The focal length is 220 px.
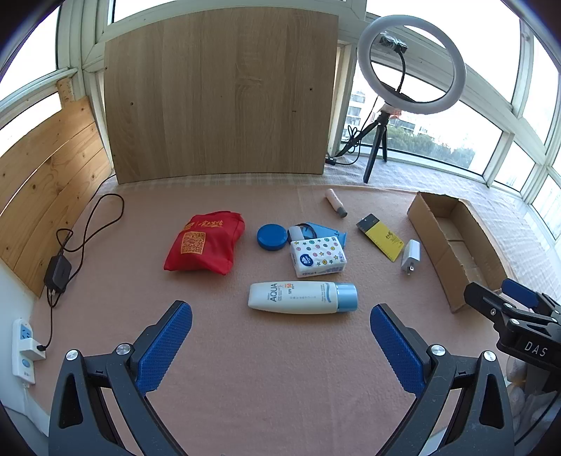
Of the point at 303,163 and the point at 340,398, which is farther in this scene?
the point at 303,163

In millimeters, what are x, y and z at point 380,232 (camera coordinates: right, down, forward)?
(188, -13, 379)

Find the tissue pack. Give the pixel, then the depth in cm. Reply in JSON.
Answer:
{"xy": [317, 256], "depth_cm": 31.1}

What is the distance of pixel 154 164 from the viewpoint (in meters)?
0.45

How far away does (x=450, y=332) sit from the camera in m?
0.25

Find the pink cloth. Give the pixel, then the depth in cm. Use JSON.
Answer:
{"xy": [245, 368], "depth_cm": 22.5}

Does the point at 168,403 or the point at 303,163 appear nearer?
the point at 168,403

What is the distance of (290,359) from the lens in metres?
0.24

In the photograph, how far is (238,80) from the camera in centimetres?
35.7

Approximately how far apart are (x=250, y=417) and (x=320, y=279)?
0.718ft

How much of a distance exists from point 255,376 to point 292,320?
90 millimetres

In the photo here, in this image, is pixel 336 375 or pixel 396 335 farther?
pixel 336 375

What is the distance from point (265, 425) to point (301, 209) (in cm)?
36.6

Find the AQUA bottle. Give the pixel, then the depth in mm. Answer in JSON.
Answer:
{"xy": [302, 297], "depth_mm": 267}

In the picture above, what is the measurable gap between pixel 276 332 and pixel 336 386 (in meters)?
0.11

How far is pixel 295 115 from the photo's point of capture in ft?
1.38

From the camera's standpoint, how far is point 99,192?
0.43 m

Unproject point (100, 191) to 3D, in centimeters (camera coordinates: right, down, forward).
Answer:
(-50.7, -13.4, 43.4)

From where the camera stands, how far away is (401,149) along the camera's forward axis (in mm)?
649

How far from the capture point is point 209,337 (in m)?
0.25
